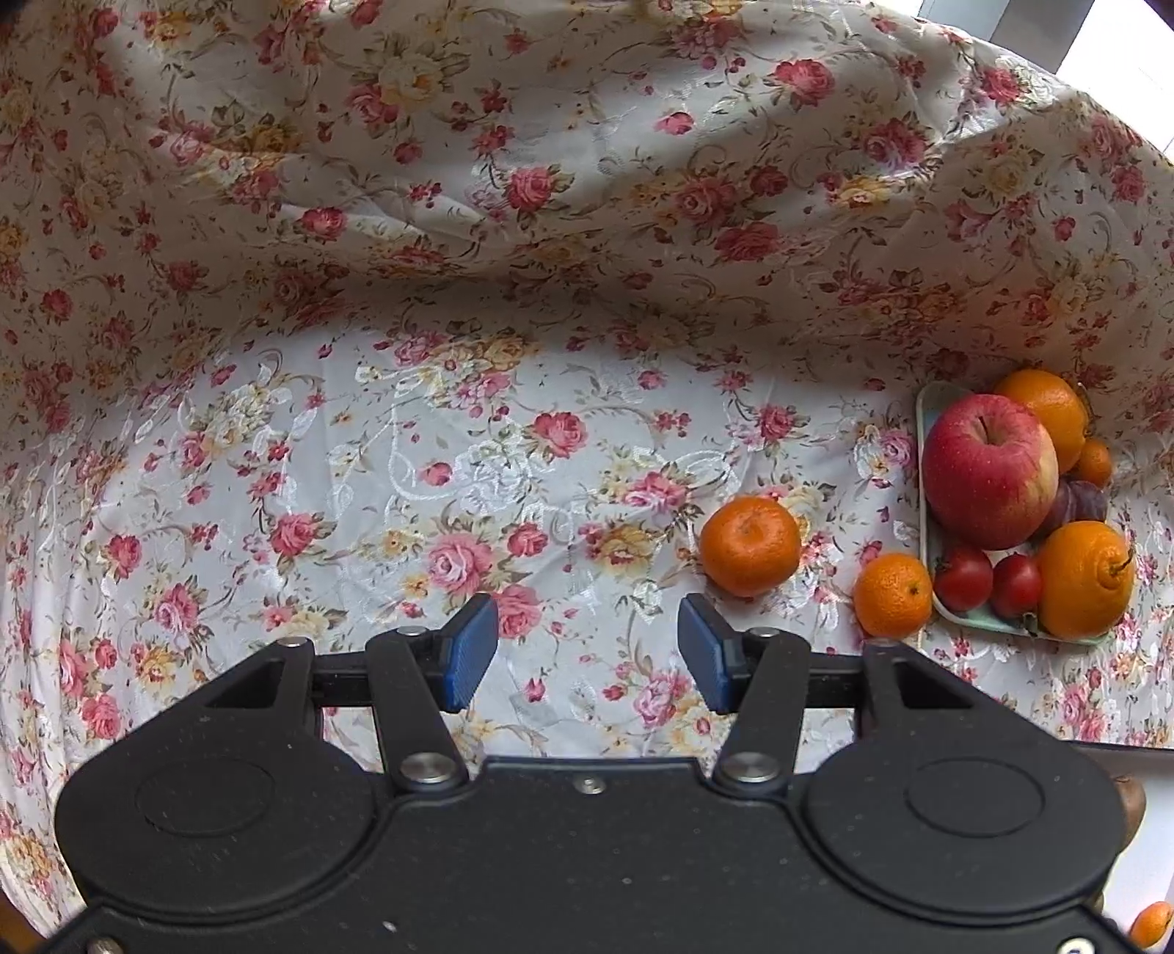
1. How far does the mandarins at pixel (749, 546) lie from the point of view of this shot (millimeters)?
From the lens, the mandarins at pixel (749, 546) is about 213mm away.
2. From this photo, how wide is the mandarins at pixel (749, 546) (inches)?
A grasp on the mandarins at pixel (749, 546) requires a jaw opening of about 1.7in.
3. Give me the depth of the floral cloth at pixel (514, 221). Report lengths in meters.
The range from the camera to the floral cloth at pixel (514, 221) is 0.226m.
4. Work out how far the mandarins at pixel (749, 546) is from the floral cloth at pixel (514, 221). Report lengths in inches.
The distance from the mandarins at pixel (749, 546) to the floral cloth at pixel (514, 221) is 6.8in.
